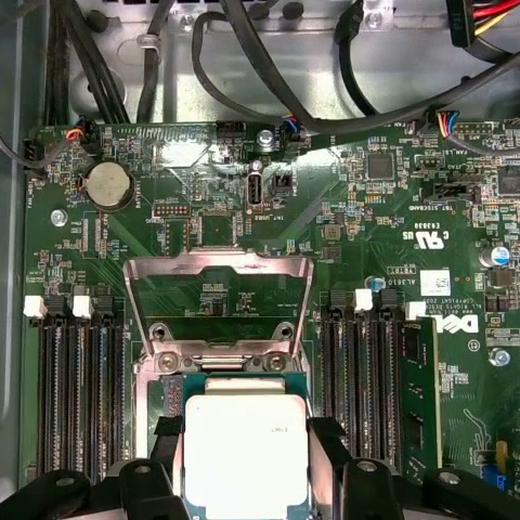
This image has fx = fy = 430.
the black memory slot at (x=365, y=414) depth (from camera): 18.3 centimetres
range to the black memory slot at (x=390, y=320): 17.7 centimetres
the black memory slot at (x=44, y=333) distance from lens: 18.8 centimetres
